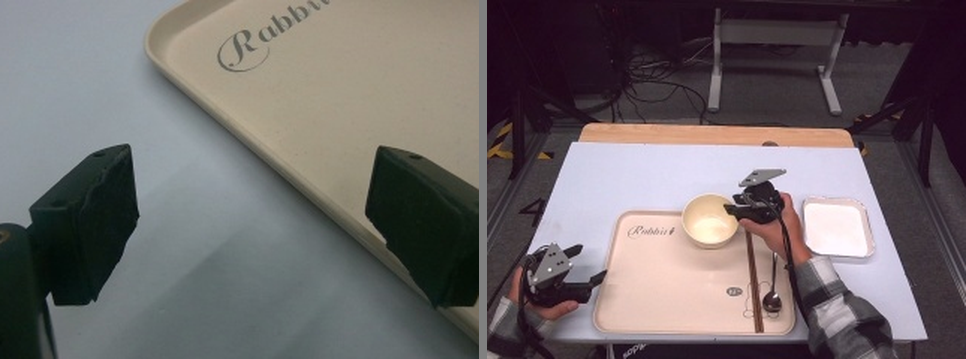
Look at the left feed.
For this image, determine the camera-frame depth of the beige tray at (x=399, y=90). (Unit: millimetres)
156 mm
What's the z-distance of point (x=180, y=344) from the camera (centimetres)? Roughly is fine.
11 cm
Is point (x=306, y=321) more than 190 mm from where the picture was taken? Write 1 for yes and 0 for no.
0
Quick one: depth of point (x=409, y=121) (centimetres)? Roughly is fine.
15 cm
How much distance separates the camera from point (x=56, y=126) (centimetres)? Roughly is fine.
18 cm
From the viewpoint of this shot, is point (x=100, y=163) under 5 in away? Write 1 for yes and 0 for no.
1
